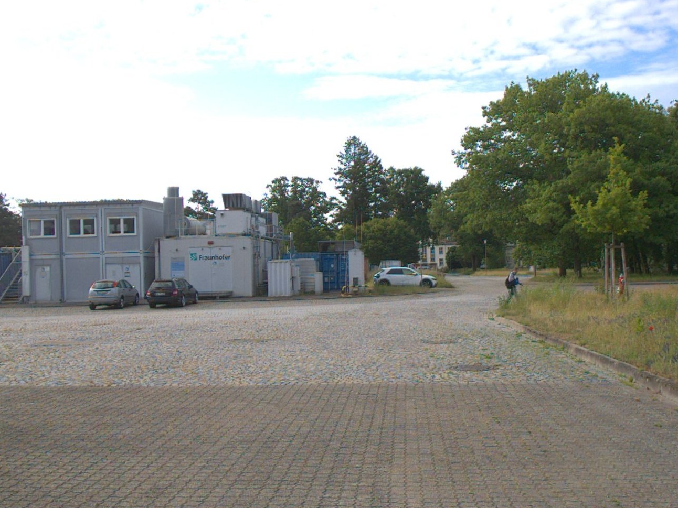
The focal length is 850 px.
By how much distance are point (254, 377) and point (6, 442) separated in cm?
475

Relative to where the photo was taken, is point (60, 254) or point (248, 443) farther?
point (60, 254)

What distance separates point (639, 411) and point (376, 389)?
3342 mm

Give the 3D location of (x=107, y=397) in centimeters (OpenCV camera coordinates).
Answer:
(-286, 169, 1052)

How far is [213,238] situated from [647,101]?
36215 mm

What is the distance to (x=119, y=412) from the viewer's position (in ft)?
30.5

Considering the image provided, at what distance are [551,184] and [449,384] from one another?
5416cm

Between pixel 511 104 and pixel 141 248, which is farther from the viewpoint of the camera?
pixel 511 104

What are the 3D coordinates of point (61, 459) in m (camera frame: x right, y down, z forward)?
(-2.29, 1.62, 7.05)

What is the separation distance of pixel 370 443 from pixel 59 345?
13.2 meters

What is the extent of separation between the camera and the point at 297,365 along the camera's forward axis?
45.2ft

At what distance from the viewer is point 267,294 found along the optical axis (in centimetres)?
5369

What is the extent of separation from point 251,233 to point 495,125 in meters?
32.0

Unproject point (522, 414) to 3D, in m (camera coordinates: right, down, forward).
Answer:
(1.89, 1.57, 8.64)

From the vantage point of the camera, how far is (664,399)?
9.27m

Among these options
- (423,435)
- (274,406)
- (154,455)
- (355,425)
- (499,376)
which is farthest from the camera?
(499,376)

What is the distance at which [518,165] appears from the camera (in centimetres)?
6752

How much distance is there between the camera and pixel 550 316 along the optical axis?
22.5 meters

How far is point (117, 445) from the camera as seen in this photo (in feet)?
24.8

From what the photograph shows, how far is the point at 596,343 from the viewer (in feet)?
47.9

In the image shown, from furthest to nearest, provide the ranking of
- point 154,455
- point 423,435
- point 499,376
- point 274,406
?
point 499,376 > point 274,406 > point 423,435 > point 154,455

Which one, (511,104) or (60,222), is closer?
(60,222)

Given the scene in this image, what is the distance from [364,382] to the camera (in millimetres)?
11313
